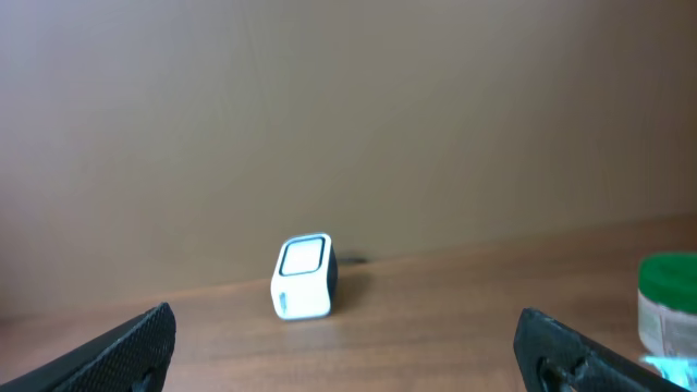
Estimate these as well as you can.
Depth to the point at (411, 274), please.
approximately 58.7 centimeters
How far does the point at (312, 234) lie from the point of view of this shot?
approximately 67.2 centimeters
The point at (510, 313) to the point at (389, 215), how far?
approximately 26.1 centimeters
